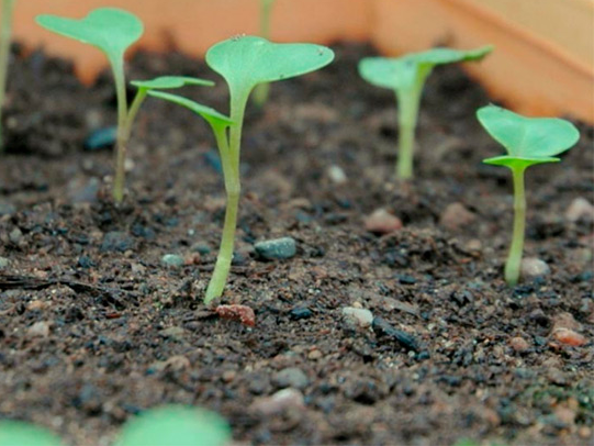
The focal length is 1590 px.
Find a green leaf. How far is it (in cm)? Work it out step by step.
Pixel: (413, 66)
Opposite edges: (361, 76), (492, 49)
Size in the image = √((492 − 361)² + (76 − 49)²) = 134 px
Physical size ≈ 3.1 cm
Distance = focal length × physical size ÷ size in the image = 1590 × 3.1 ÷ 134 = 36.8 cm
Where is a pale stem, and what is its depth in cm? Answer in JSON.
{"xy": [2, 59], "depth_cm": 38.0}
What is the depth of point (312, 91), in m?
0.434
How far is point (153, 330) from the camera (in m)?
0.289
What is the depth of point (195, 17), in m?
0.446
